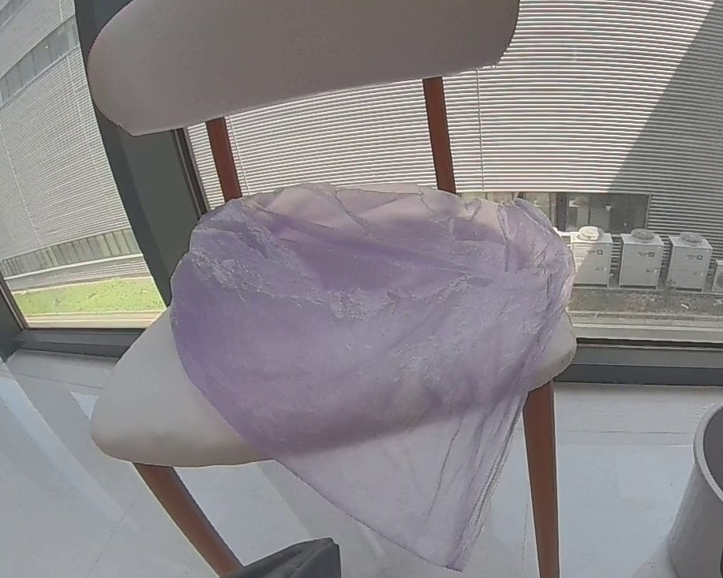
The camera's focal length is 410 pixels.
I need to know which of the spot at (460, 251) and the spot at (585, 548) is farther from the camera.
The spot at (585, 548)

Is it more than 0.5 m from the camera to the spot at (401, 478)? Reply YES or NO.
NO

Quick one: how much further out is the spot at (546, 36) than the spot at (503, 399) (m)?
0.353 m

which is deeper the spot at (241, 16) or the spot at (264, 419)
The spot at (241, 16)

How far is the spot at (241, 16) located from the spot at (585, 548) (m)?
0.814 m

